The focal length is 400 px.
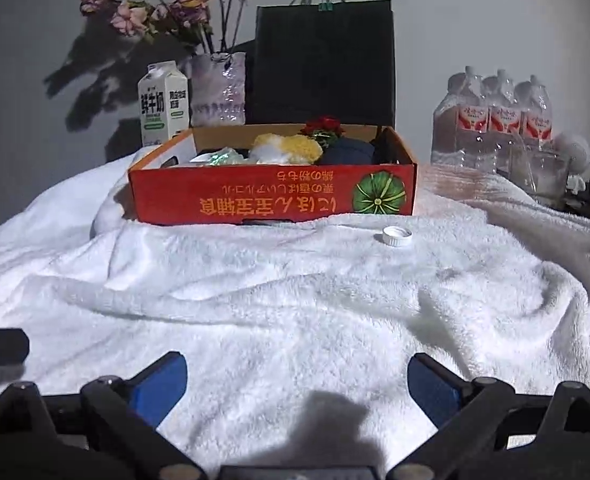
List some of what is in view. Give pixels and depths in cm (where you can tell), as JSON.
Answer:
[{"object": "white towel", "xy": [297, 295], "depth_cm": 26.0}, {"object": "glass container", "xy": [543, 174]}, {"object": "milk carton", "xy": [163, 107], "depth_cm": 68.9}, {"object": "red flower", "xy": [323, 126], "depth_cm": 54.9}, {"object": "white bottle cap", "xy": [396, 235], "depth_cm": 39.1}, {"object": "red cardboard box", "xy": [270, 196], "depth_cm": 42.8}]

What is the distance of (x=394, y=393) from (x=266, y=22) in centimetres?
66.5

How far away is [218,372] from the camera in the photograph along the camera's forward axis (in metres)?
0.21

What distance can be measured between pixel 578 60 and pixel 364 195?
22.45 inches

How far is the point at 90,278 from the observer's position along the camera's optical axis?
32.6cm

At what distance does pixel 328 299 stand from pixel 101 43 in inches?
39.17

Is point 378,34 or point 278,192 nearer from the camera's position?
point 278,192

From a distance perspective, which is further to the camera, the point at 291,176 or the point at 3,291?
the point at 291,176

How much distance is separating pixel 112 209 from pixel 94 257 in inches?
5.96

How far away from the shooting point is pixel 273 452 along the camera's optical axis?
0.15 meters

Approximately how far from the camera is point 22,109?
3.413ft

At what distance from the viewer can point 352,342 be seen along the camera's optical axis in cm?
22.9

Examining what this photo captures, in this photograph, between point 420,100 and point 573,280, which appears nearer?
point 573,280

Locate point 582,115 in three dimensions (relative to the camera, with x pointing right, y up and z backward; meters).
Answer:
(0.549, 0.248, -0.593)

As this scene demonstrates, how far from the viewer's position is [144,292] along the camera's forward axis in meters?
0.31

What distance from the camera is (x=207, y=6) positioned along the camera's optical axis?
60.5cm

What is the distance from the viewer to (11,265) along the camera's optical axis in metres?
0.35

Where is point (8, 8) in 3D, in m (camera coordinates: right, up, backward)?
(-0.975, 0.808, -0.923)
